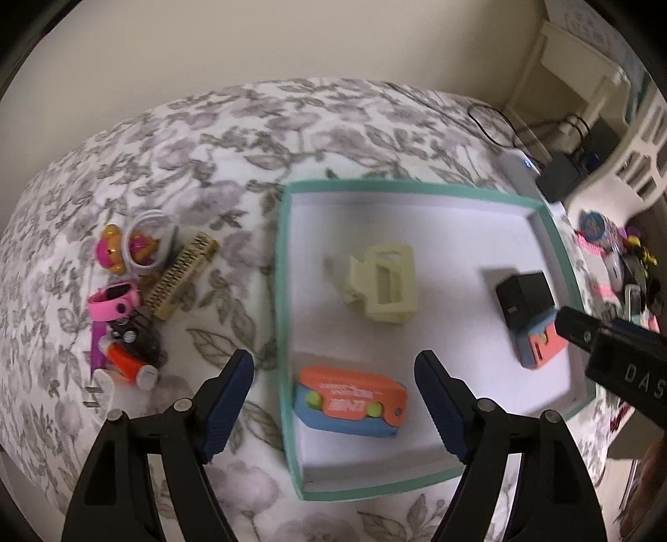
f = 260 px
**Question:** Roughly how far is the spot at (430, 422) from the spot at (244, 277) in the actual scene? [mm]
**Answer:** 182 millimeters

**Question:** Camera distance of the spot at (263, 355)? [mm]
**Answer:** 175 millimeters

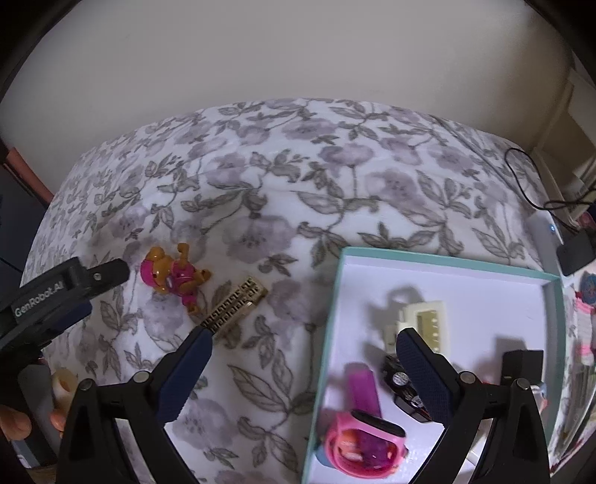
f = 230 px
**Question:** Roughly how far is the spot at (399, 181) from the spot at (242, 121) in the actual scene? [mm]
**Answer:** 264 millimeters

**Question:** Camera distance of the spot at (248, 273)? [mm]
**Answer:** 213 millimeters

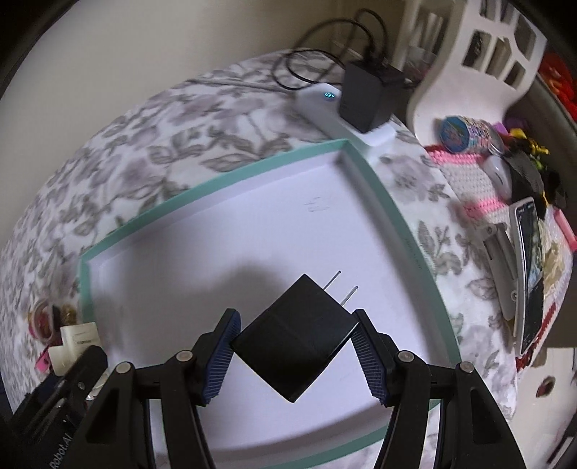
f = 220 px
**Question:** Roughly how far is the spot at (271, 279) from the spot at (348, 206) in the actual scene? [mm]
**Answer:** 90 millimeters

**Question:** Camera distance of the spot at (353, 171)? [mm]
**Answer:** 187 millimeters

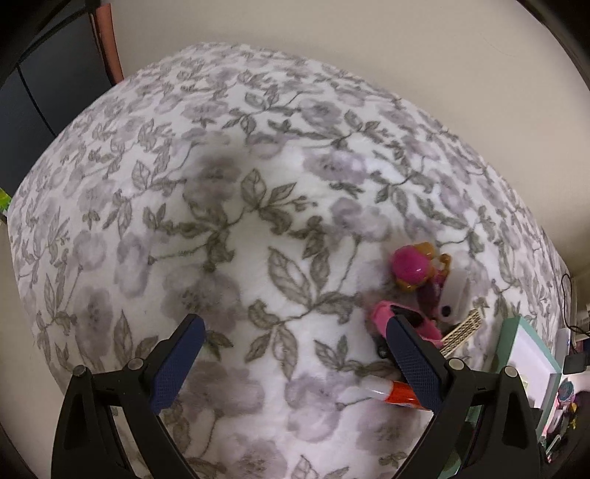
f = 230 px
**Question:** Roughly how far is the spot at (474, 327) from the spot at (449, 176) in the actual scene? [mm]
**Answer:** 214 millimeters

**Question:** Camera distance of the spot at (402, 188)? [mm]
**Answer:** 237 millimeters

